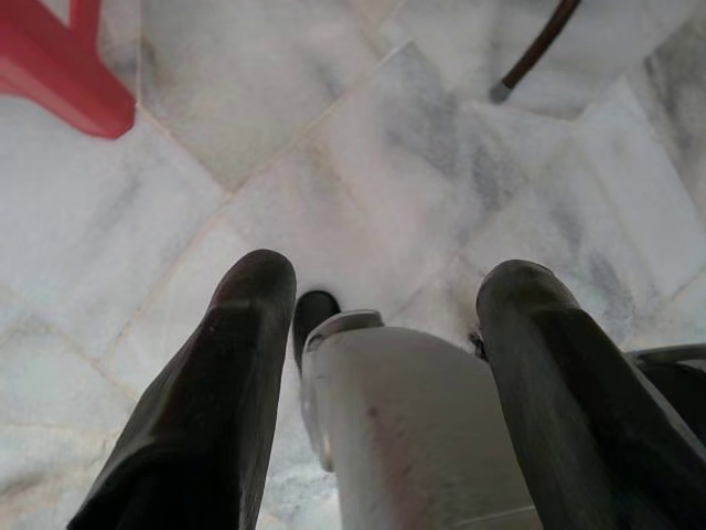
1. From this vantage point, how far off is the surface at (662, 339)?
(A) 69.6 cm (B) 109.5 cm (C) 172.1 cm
(A)
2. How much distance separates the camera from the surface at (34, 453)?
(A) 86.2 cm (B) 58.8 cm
(B)
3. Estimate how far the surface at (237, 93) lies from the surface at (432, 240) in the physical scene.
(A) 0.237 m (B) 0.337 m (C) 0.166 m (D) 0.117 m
(B)
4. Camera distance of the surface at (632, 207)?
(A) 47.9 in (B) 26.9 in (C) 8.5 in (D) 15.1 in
(B)
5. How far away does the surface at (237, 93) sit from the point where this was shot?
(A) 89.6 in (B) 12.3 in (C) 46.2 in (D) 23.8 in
(D)
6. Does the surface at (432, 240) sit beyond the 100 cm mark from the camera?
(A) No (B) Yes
(A)
